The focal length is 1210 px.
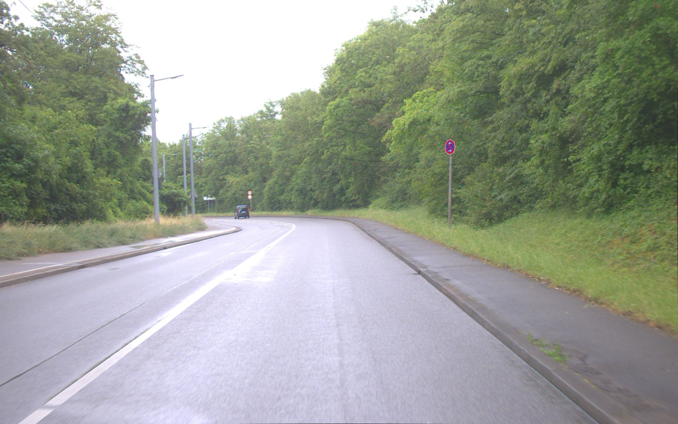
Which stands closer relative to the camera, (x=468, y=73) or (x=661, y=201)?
(x=661, y=201)

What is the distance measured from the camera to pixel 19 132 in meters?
45.6

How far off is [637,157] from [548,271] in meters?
10.1

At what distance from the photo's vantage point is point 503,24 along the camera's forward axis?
4553 cm

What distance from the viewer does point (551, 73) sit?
37.3 m

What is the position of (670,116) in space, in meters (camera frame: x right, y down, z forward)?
(7.37, -2.01, 26.74)

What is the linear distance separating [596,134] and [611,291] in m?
15.7

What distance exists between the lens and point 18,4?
60602mm

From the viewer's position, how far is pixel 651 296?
12671 millimetres

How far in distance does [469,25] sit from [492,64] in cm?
208

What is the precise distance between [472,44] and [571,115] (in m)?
12.8

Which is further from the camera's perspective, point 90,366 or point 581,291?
point 581,291

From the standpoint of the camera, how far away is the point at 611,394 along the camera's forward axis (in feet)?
28.1

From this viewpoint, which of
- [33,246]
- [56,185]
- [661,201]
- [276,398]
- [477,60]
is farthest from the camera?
[56,185]

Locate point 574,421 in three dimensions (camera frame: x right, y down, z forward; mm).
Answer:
(1602, 1432, 8166)

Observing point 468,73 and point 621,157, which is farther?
point 468,73

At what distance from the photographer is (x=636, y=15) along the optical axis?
26847 mm

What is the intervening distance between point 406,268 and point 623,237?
15.0 ft

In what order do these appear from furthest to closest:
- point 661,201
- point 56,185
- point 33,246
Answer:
point 56,185 > point 33,246 > point 661,201

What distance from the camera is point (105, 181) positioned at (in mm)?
54778

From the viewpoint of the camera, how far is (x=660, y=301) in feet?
41.4

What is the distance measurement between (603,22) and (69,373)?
905 inches

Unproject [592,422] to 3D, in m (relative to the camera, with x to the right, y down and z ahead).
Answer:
(1.69, 1.41, 7.99)
